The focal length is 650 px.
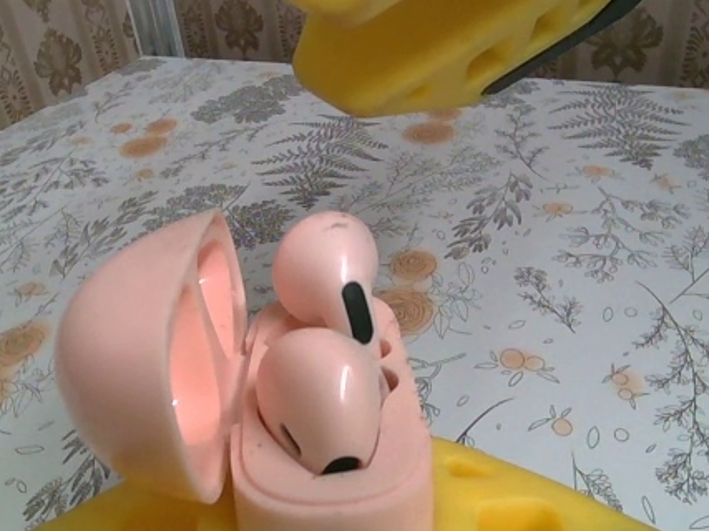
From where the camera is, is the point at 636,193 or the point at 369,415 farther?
the point at 636,193

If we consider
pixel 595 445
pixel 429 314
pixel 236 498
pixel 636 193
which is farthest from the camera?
pixel 636 193

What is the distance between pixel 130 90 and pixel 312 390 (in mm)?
664

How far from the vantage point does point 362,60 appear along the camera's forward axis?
0.100m

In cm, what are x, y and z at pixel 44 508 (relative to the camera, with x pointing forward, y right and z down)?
(25.8, -12.5, 9.8)

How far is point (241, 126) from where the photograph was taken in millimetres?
553

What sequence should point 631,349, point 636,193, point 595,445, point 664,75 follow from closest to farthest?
1. point 595,445
2. point 631,349
3. point 636,193
4. point 664,75

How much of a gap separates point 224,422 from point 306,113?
0.521 metres

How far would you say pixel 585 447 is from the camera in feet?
0.869

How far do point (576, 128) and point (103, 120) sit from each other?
0.420 metres

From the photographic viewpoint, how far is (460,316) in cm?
33.5

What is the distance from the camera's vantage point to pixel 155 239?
0.075 meters

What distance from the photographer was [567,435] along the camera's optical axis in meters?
0.270

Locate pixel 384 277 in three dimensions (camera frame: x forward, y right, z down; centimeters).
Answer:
(36.5, 1.6, 0.7)

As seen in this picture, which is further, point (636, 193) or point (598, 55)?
point (598, 55)

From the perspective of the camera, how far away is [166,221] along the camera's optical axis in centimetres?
43.4

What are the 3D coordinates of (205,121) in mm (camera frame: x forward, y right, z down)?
(570, -134, -129)

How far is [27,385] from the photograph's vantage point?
315 mm

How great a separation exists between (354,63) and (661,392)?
9.57 inches

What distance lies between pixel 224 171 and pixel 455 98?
0.391m

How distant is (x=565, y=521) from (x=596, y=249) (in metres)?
0.326

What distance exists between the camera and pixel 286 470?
0.200ft
